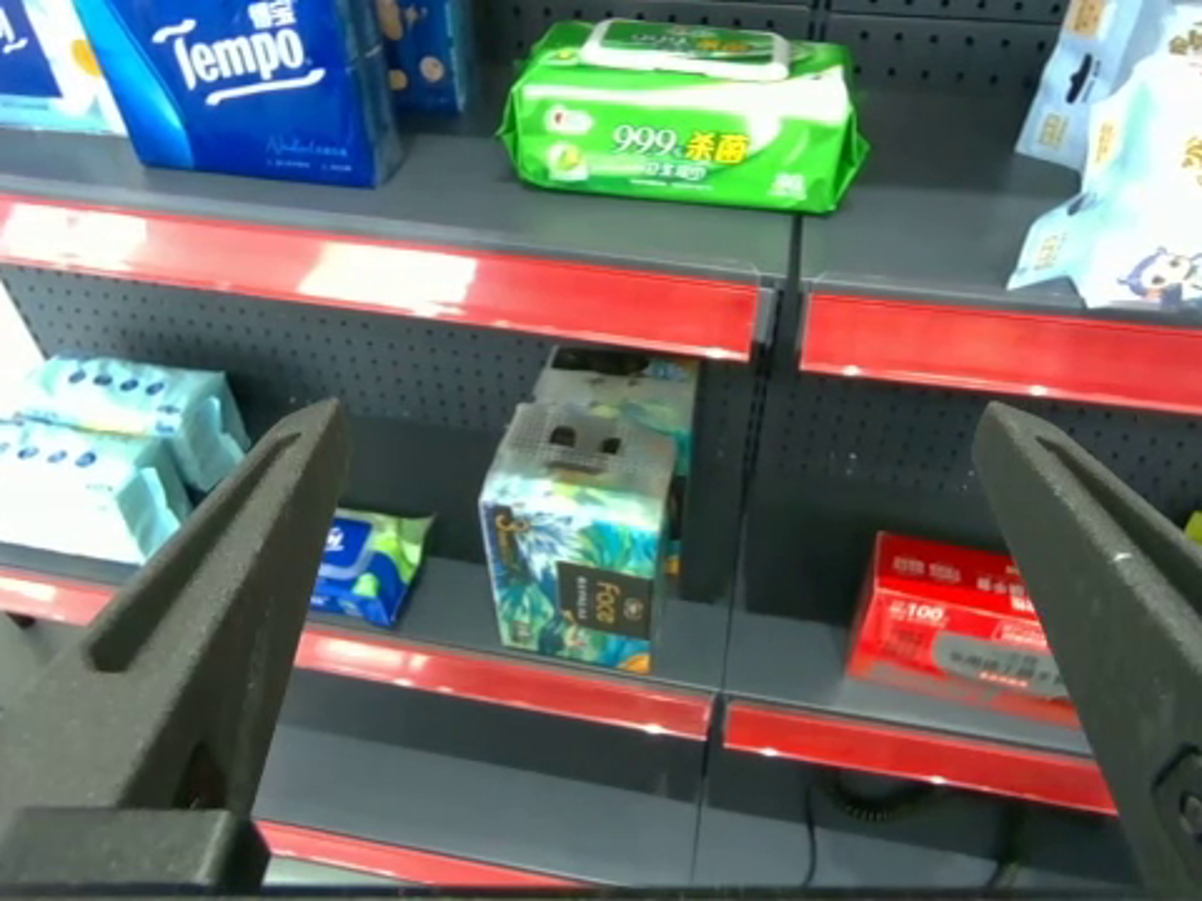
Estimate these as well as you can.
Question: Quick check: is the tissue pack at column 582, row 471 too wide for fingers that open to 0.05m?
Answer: Yep.

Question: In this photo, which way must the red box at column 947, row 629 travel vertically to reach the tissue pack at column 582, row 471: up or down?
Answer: Up.

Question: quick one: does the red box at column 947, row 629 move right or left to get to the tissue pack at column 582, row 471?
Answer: Left.

